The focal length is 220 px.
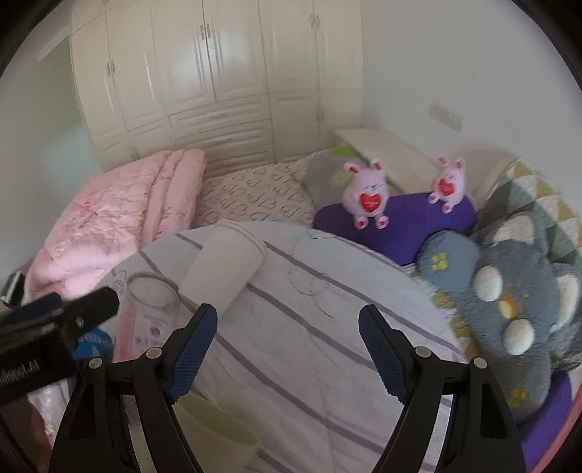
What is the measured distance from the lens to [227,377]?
7.15 inches

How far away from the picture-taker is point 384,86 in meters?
1.154

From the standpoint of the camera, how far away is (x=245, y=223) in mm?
338

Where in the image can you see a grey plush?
(509, 313)

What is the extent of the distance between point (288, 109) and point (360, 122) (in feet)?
2.085

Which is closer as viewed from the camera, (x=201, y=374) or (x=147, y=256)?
(x=201, y=374)

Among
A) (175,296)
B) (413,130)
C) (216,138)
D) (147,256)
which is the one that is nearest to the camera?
(175,296)

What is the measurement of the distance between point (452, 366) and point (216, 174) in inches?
76.69

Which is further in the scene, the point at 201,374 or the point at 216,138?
the point at 216,138

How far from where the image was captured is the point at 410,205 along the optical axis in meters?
0.561

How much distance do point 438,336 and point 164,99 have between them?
193.4 centimetres

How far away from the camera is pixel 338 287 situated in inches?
9.58

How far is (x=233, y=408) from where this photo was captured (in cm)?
16.0

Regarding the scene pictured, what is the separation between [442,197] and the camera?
0.542 m

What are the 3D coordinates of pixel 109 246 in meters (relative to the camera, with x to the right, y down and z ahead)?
(-0.619, -0.012, 0.606)

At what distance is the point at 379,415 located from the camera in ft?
0.473

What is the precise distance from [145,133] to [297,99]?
48.63 inches

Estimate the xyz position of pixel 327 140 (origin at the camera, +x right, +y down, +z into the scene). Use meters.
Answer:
(0.352, -0.928, 1.726)
